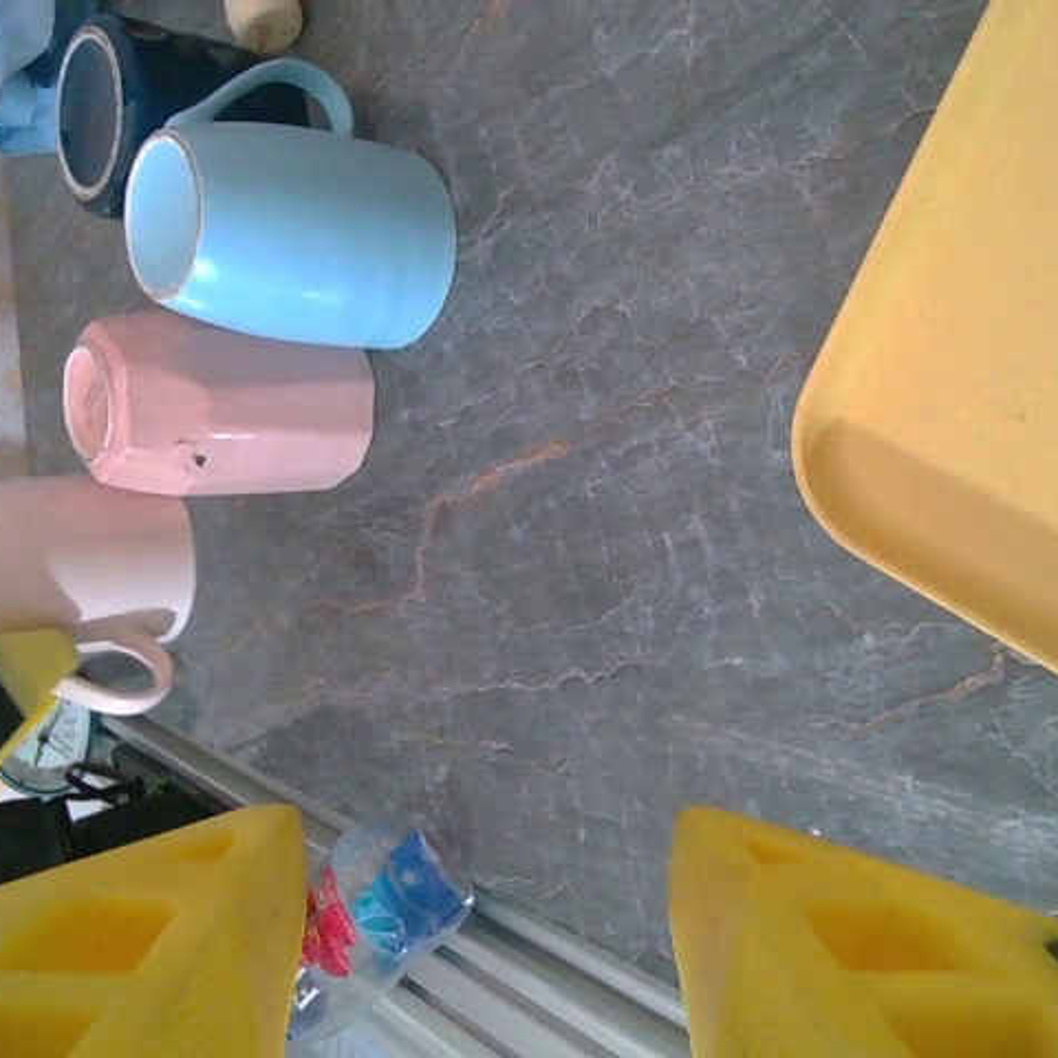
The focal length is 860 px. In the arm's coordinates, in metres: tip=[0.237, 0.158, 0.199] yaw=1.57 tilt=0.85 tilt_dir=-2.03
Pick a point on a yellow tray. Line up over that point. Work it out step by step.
Yellow tray: at (1008, 397)
Where the gripper would land: (988, 603)
Error right in the image ≈ 0.001 m
Error up in the image ≈ 0.051 m
Image right, in the arm's axes = (cos(yaw), sin(yaw)) = (cos(1.57), sin(1.57)) = (0.001, 1.000)
Image up, in the arm's axes = (-sin(yaw), cos(yaw)) = (-1.000, 0.001)
Move = error right · image right + error up · image up = 0.001 · (0.001, 1.000) + 0.051 · (-1.000, 0.001) = (-0.051, 0.001) m
Target = tip + move = (0.237, 0.158) + (-0.051, 0.001) = (0.186, 0.159) m
Length of the move = √((-0.051)² + 0.001²) = 0.051 m
Lined up before moving (within 0.02 m)? 0.051 ≥ 0.02, so no
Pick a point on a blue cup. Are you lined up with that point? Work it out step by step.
Blue cup: at (292, 236)
Where the gripper would land: (988, 603)
Error right in the image ≈ -0.201 m
Error up in the image ≈ 0.109 m
Image right, in the arm's axes = (cos(yaw), sin(yaw)) = (cos(1.57), sin(1.57)) = (0.001, 1.000)
Image up, in the arm's axes = (-sin(yaw), cos(yaw)) = (-1.000, 0.001)
Move = error right · image right + error up · image up = -0.201 · (0.001, 1.000) + 0.109 · (-1.000, 0.001) = (-0.109, -0.201) m
Target = tip + move = (0.237, 0.158) + (-0.109, -0.201) = (0.128, -0.043) m
Length of the move = √((-0.109)² + (-0.201)²) = 0.229 m
Lined up (within 0.02 m)? 0.229 ≥ 0.02, so no
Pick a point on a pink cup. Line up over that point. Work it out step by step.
Pink cup: at (225, 408)
Where the gripper would land: (988, 603)
Error right in the image ≈ -0.251 m
Error up in the image ≈ 0.052 m
Image right, in the arm's axes = (cos(yaw), sin(yaw)) = (cos(1.57), sin(1.57)) = (0.001, 1.000)
Image up, in the arm's axes = (-sin(yaw), cos(yaw)) = (-1.000, 0.001)
Move = error right · image right + error up · image up = -0.251 · (0.001, 1.000) + 0.052 · (-1.000, 0.001) = (-0.052, -0.251) m
Target = tip + move = (0.237, 0.158) + (-0.052, -0.251) = (0.185, -0.093) m
Length of the move = √((-0.052)² + (-0.251)²) = 0.256 m
Lined up before moving (within 0.02 m)? 0.256 ≥ 0.02, so no
